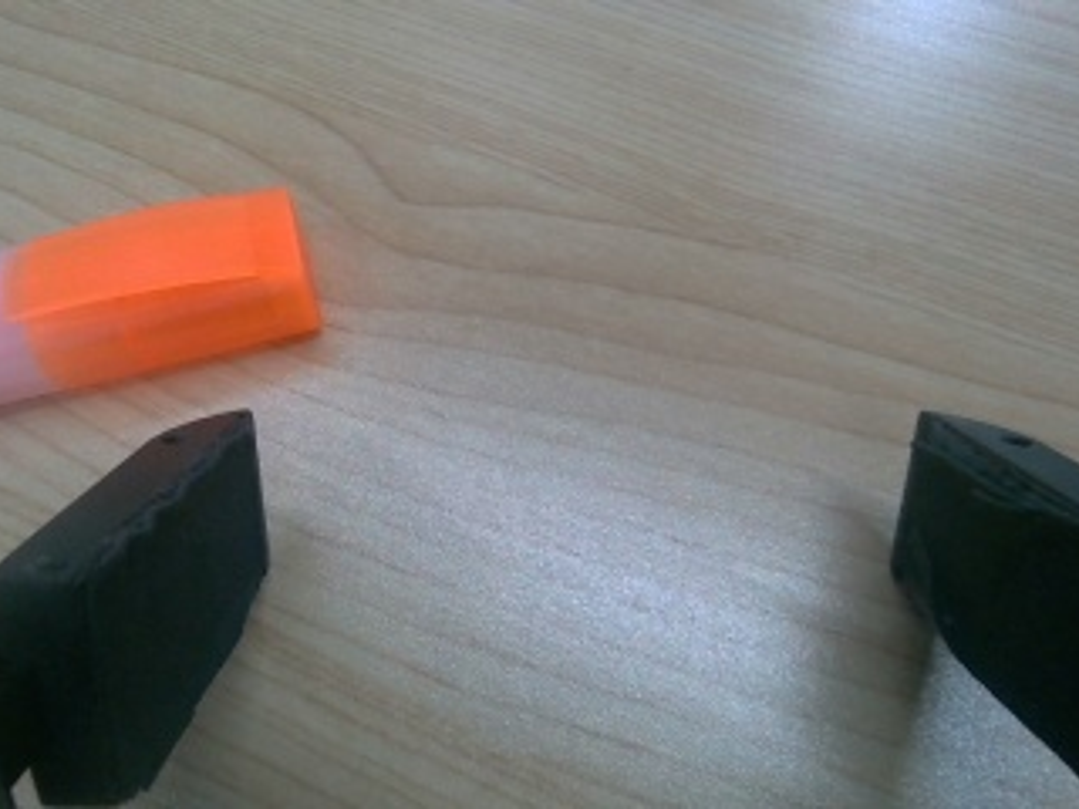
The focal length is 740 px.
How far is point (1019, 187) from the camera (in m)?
0.13
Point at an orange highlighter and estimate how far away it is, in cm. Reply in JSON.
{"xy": [170, 284], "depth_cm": 10.6}
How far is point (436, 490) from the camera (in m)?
0.11
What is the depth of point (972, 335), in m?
0.12
